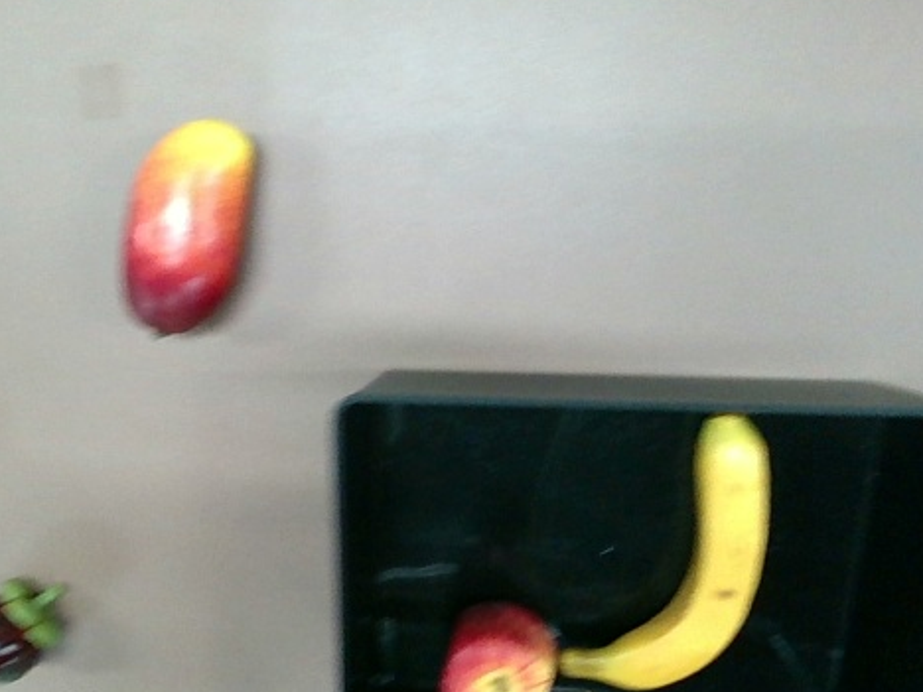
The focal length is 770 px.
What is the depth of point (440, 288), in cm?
45.2
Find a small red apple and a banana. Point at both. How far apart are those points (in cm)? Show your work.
Small red apple: pixel (503, 653), depth ≈ 44.6 cm
Banana: pixel (693, 629), depth ≈ 44.7 cm
Difference in the image plane ≈ 11.3 cm
Depth difference = 44.7 − 44.6 = 0.1 cm
Distance = √(difference in the image plane² + depth difference²) = √(11.3² + 0.1²) = 11.3 cm
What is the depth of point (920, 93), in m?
0.397
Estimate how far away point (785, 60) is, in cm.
40.0
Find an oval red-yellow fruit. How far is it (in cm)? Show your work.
Location: (194, 184)
Edges: (173, 332), (199, 120)
Apparent span = √((199 − 173)² + (332 − 120)²) = 214 px
True span ≈ 11.4 cm
Distance from the camera = focal length × true span ÷ apparent span = 770 × 11.4 ÷ 214 = 41.0 cm
